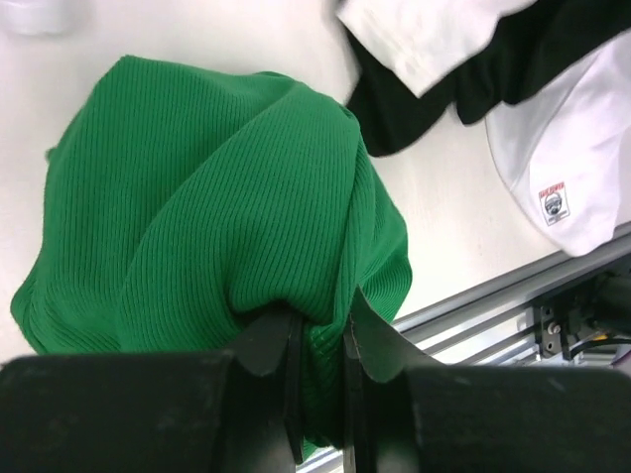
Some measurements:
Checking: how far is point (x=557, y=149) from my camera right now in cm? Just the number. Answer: 35.2
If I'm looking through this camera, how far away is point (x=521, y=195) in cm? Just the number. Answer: 36.2
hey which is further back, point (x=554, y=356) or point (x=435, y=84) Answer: point (x=554, y=356)
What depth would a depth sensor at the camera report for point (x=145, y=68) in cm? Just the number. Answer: 13.8
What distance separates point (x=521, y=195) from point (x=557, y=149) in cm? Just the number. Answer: 5.2
